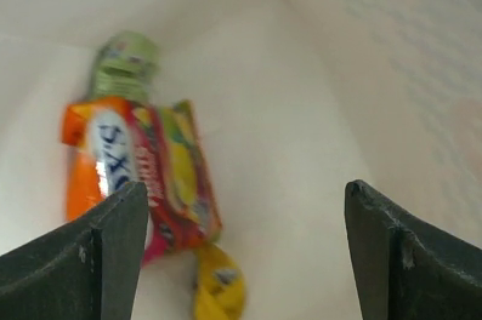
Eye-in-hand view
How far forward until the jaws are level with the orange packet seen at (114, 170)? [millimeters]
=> About 104 millimeters.
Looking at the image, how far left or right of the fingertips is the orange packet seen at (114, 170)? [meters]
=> Left 0.090 meters.
